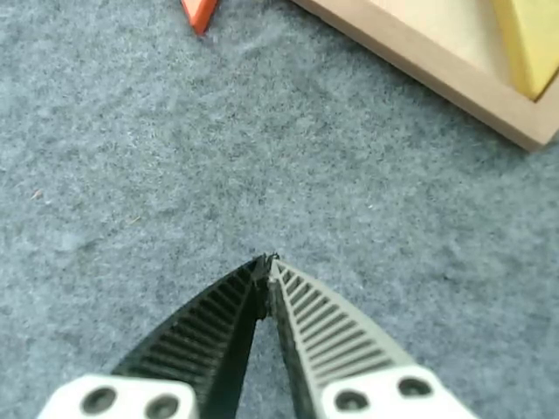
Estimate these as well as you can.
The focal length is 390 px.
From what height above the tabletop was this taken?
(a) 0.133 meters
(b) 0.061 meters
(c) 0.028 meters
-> a
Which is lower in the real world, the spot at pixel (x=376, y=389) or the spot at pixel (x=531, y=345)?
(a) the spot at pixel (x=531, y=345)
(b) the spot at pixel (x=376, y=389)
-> a
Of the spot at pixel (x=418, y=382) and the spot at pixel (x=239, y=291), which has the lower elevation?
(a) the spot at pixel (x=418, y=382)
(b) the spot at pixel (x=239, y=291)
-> b
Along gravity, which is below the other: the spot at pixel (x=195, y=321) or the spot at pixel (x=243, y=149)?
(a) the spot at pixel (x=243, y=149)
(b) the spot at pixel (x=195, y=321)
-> a
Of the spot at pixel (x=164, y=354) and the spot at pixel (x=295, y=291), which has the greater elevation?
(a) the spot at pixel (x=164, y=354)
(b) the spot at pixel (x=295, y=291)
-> a
